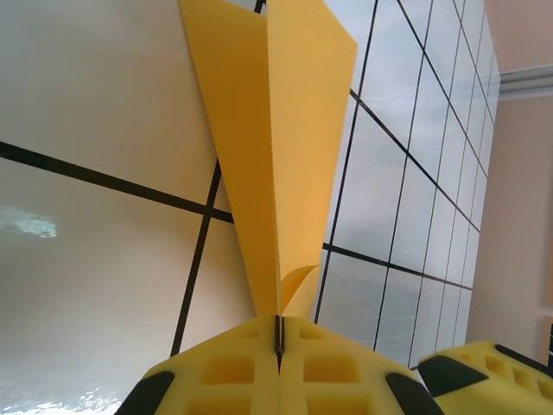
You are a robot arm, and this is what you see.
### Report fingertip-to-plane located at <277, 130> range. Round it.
9 cm

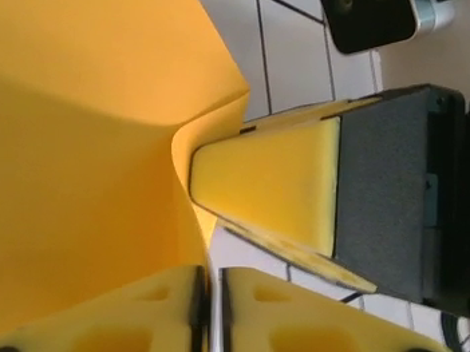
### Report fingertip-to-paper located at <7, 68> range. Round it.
8 cm

